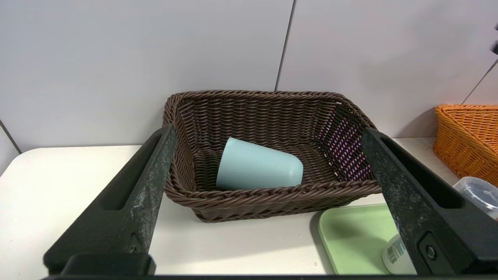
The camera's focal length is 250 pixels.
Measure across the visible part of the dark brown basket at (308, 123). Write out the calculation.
Actual size ≈ 18.5 cm
Edge pixels: (266, 92), (274, 215)
Size in pixels = √((274 − 266)² + (215 − 92)²) = 123 px
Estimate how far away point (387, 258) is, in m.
0.31
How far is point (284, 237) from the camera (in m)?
0.33
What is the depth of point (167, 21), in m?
0.31
